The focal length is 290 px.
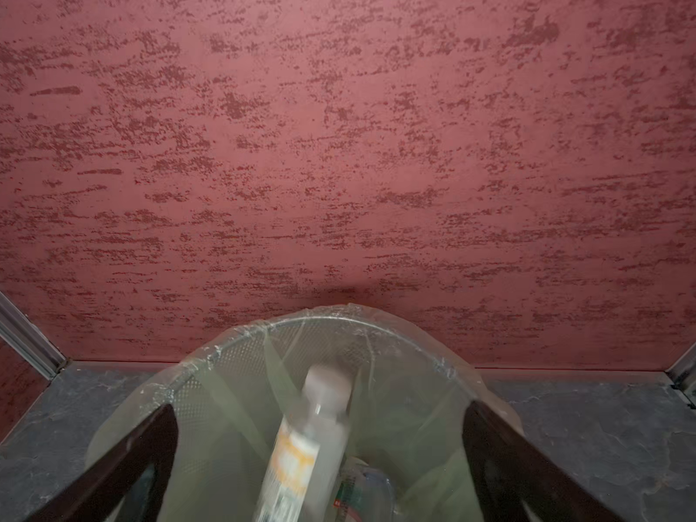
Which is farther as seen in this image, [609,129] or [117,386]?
[117,386]

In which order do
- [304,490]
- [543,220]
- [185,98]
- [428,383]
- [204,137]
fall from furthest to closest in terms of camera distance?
[543,220], [204,137], [185,98], [304,490], [428,383]

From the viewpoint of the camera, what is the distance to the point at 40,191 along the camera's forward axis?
354mm

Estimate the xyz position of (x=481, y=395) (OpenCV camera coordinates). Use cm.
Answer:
(8.9, 8.5, 21.3)

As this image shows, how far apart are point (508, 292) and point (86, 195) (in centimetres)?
60.1

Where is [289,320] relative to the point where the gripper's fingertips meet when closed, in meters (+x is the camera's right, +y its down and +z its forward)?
(-0.043, 0.003, 0.174)

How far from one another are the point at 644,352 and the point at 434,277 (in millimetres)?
384

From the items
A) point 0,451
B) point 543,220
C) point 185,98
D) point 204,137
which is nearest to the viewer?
point 185,98

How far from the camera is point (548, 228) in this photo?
1.271 feet

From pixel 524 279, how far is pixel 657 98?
21.7 cm

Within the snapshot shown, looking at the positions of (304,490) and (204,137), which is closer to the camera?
(304,490)

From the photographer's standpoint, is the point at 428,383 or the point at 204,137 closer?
the point at 428,383

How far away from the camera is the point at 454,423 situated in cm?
22.9

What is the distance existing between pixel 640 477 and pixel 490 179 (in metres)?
0.415

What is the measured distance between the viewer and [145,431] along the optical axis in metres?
0.075

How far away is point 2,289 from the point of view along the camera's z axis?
1.559 ft

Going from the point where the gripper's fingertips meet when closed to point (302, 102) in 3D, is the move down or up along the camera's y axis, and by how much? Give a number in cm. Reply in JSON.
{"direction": "up", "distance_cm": 20.1}

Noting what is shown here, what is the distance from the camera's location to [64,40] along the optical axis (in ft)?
0.838

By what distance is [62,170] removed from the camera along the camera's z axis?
1.105ft

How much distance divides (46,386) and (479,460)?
89.0cm

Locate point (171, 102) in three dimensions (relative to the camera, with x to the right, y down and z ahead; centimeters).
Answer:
(-19.0, -15.9, 29.0)

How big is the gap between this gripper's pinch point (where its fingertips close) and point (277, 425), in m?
0.259

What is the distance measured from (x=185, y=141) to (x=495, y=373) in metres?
0.577

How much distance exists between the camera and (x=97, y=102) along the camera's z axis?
28.9 cm

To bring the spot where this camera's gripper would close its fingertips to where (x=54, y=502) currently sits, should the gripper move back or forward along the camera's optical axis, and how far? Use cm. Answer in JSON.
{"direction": "back", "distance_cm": 4.0}

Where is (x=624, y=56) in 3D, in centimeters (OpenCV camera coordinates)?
(24.0, -16.8, 28.3)

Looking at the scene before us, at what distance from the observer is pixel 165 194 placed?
355 mm
